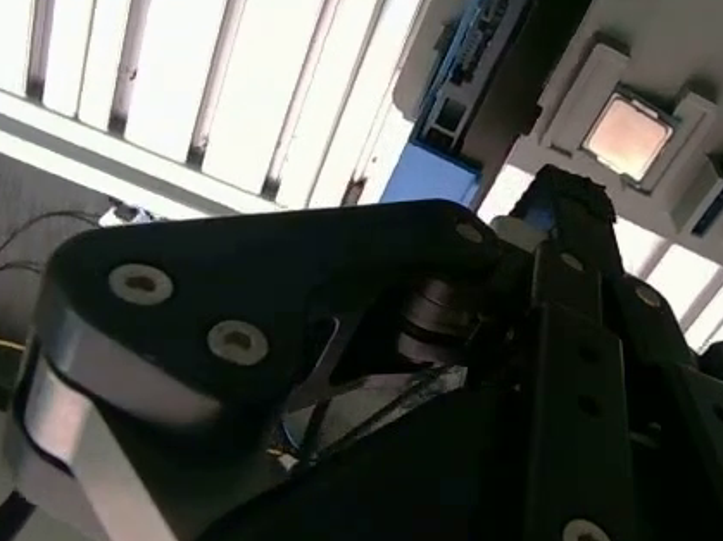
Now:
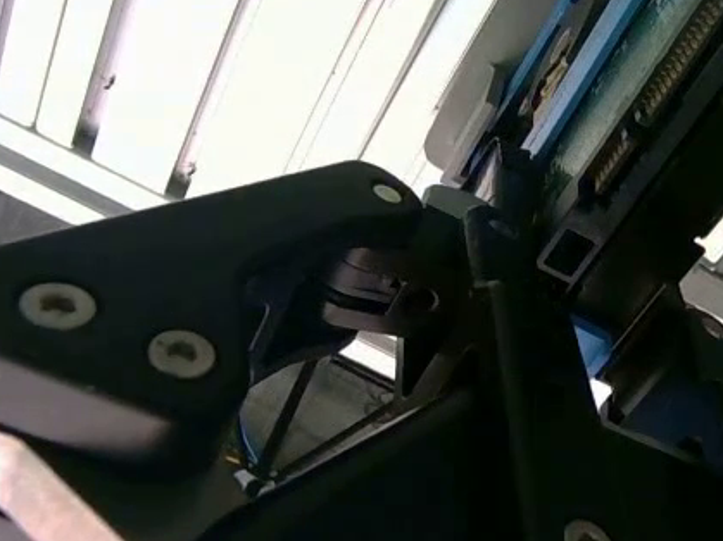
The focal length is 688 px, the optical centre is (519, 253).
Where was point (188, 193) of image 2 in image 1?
[206, 165]
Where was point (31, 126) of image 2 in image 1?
[74, 116]
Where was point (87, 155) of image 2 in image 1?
[120, 137]
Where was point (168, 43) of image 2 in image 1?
[176, 38]
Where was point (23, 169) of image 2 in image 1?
[70, 153]
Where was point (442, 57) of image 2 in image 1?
[397, 30]
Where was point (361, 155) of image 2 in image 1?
[341, 115]
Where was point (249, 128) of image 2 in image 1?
[248, 103]
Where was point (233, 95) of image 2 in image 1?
[233, 76]
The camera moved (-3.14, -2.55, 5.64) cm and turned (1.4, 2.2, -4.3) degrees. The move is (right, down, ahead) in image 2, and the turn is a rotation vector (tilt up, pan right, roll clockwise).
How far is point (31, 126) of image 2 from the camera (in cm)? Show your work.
In image 1: (74, 116)
Lens distortion: too large to triangulate
Depth: about 27.8 cm
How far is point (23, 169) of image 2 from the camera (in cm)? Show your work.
In image 1: (70, 153)
Lens distortion: too large to triangulate
Depth: about 28.6 cm
